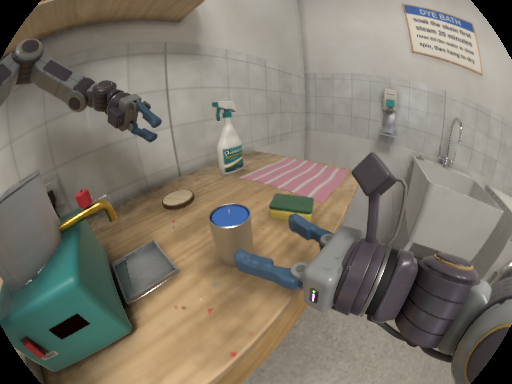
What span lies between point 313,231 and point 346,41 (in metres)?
1.477

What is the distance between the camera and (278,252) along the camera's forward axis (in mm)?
291

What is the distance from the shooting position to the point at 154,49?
39.0cm

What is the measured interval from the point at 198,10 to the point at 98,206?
2.743 ft

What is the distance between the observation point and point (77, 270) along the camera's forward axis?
0.309ft

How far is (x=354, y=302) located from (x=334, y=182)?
0.496 meters

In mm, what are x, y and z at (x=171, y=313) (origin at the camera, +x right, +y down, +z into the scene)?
(-119, 171, 182)

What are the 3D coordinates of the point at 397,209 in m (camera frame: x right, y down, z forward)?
(1.164, 0.144, 1.092)

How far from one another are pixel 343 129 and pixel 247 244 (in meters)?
1.295

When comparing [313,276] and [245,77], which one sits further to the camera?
[245,77]

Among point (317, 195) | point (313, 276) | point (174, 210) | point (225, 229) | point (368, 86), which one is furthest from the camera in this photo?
point (368, 86)

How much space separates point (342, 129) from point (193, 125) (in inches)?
43.65

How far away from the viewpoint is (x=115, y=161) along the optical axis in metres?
0.433

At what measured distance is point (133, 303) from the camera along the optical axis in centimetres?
18.4

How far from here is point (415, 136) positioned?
32.14 inches

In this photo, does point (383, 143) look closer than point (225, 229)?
No

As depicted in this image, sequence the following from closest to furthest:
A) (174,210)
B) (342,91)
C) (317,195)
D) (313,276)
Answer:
(313,276) → (174,210) → (317,195) → (342,91)

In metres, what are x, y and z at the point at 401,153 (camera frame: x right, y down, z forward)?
(1.070, -0.283, 0.940)

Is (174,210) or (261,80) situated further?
(261,80)

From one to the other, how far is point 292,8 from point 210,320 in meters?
1.811

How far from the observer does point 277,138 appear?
1114 mm

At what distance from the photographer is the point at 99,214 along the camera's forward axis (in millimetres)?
411

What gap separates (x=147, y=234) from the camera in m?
0.338
